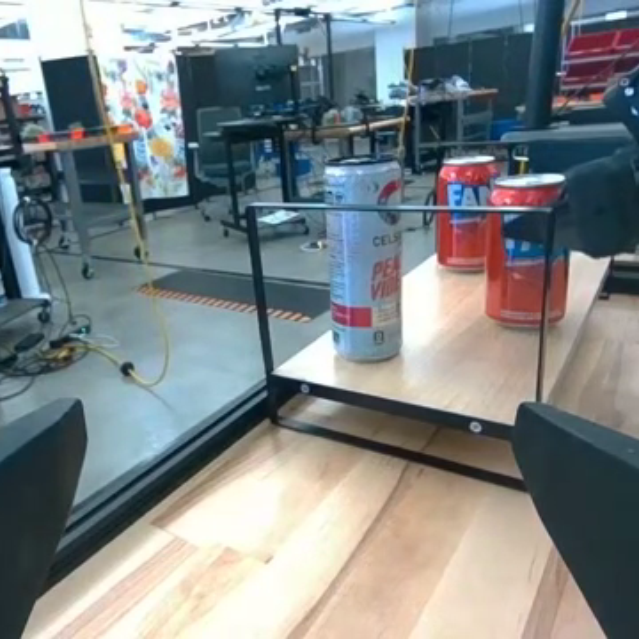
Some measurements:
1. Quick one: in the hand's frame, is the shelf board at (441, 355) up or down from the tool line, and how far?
Down 122 mm.
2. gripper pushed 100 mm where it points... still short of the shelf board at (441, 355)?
Yes.
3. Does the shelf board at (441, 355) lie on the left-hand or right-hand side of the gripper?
Right.
